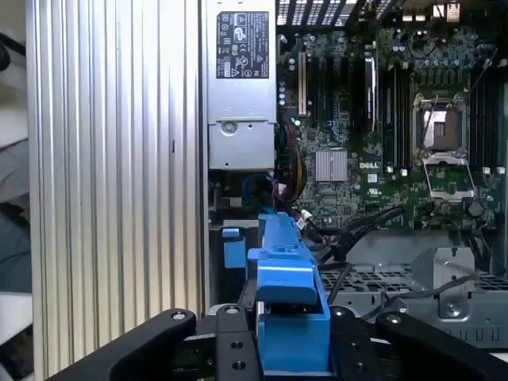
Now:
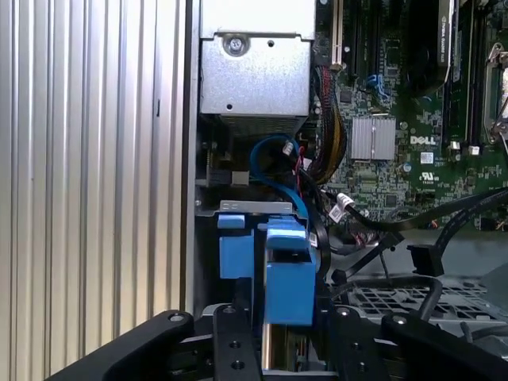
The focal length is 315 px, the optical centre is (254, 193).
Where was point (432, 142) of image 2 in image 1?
[376, 166]
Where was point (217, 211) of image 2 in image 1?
[221, 226]
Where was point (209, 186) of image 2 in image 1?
[216, 210]
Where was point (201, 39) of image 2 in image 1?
[208, 124]
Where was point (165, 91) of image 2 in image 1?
[178, 135]
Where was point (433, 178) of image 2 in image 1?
[377, 192]
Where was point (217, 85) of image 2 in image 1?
[219, 151]
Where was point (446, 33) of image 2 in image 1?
[371, 99]
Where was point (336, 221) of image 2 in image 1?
[301, 228]
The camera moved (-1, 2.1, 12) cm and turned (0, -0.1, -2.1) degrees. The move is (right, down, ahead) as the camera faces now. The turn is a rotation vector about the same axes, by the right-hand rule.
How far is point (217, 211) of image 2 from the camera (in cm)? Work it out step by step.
Same point in image 1: (221, 226)
Lens distortion: small
Without the rotation = (221, 226) rotated by (0, 0.1, 2.1) degrees = (220, 225)
Shift in y = 225 − 211 = 14 px
Pixels from centre = 225 − 193 = 32 px
Depth = (focal length × move down − pixels from centre × move ahead) / shift = (315 × 2.1 − 32 × 12) / 14 = (661.5 − 384) / 14 = 277.5 / 14 = 19.8 cm
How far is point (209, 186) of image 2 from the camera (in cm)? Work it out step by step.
Same point in image 1: (216, 210)
Lens distortion: small
Without the rotation = (216, 210) rotated by (0, 0.1, 2.1) degrees = (216, 209)
Shift in y = 209 − 186 = 23 px
Pixels from centre = 209 − 193 = 16 px
Depth = (focal length × move down − pixels from centre × move ahead) / shift = (315 × 2.1 − 16 × 12) / 23 = (661.5 − 192) / 23 = 469.5 / 23 = 20.4 cm
